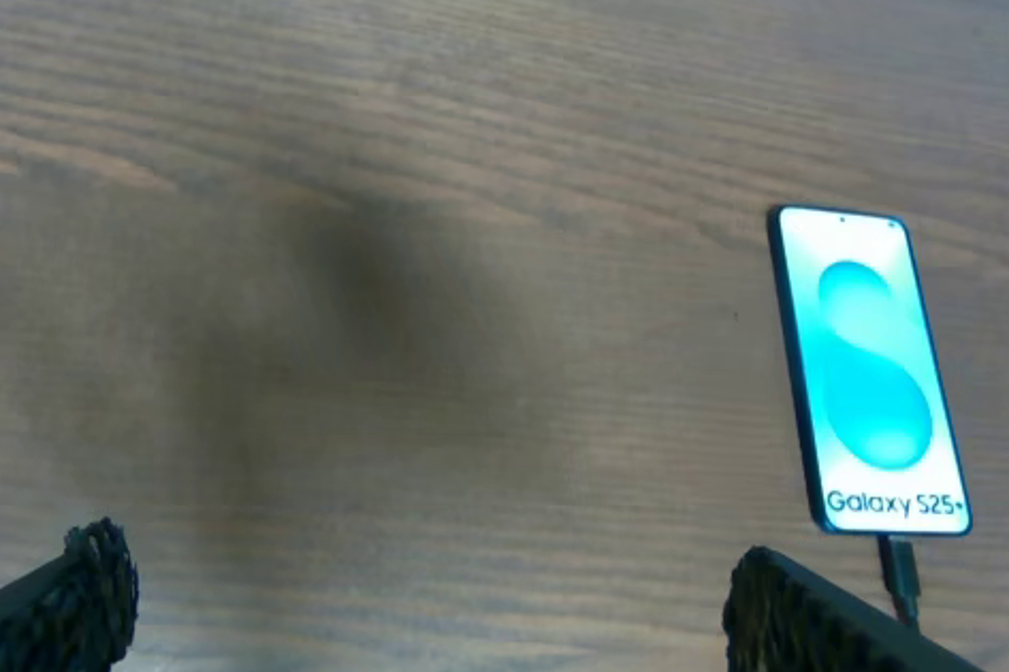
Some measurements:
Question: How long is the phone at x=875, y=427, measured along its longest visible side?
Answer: 15.6 cm.

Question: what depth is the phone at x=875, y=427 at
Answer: 31.3 cm.

